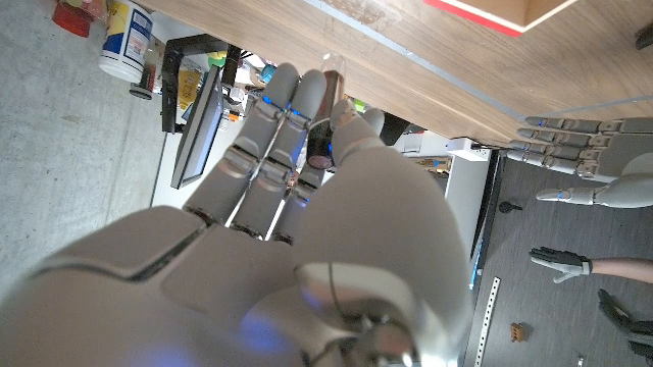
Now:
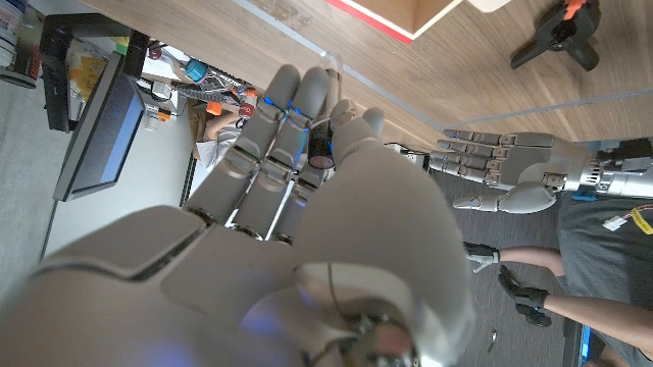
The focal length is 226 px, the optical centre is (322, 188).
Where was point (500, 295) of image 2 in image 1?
[591, 314]
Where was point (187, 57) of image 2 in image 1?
[263, 64]
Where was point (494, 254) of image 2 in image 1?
[583, 264]
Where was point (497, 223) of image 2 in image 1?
[588, 230]
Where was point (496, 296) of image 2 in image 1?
[585, 314]
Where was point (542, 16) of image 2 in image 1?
out of view
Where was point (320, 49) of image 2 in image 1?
[400, 47]
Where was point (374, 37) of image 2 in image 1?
[463, 30]
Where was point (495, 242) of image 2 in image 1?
[585, 249]
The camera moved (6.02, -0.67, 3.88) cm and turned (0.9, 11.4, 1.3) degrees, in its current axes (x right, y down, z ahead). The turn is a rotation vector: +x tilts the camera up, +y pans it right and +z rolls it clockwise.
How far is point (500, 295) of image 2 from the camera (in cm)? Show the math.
Match in image 1: (591, 314)
Lens distortion: small, but non-square pixels can throw off triangulation
Estimated depth ≈ 153.9 cm
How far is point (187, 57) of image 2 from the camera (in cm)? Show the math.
Match in image 1: (263, 64)
Lens distortion: small, but non-square pixels can throw off triangulation
Estimated depth ≈ 79.5 cm
